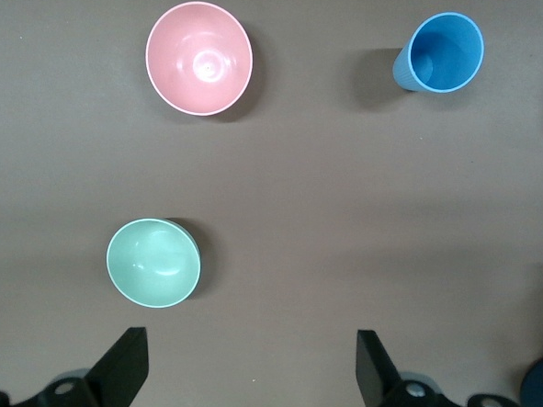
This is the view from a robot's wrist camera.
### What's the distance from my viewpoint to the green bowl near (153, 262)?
22.0 inches, roughly.

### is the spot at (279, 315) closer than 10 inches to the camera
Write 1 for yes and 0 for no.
0

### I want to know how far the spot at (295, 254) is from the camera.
21.7 inches or so.

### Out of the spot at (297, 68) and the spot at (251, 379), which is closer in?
The spot at (297, 68) is in front.

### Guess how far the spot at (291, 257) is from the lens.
It's roughly 21.8 inches from the lens.

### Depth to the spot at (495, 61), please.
I'd estimate 18.9 inches.

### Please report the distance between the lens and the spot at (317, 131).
About 20.2 inches from the camera.

